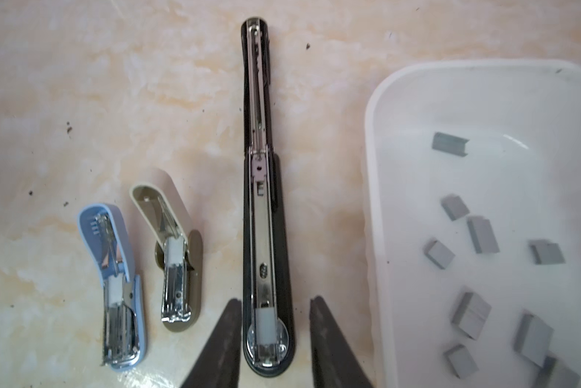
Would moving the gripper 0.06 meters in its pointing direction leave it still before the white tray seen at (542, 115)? yep
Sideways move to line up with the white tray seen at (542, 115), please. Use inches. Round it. right by 8 inches
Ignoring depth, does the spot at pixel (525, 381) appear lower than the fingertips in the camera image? yep
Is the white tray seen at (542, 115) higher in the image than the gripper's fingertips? yep
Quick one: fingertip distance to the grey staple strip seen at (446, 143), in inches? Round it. around 8 inches
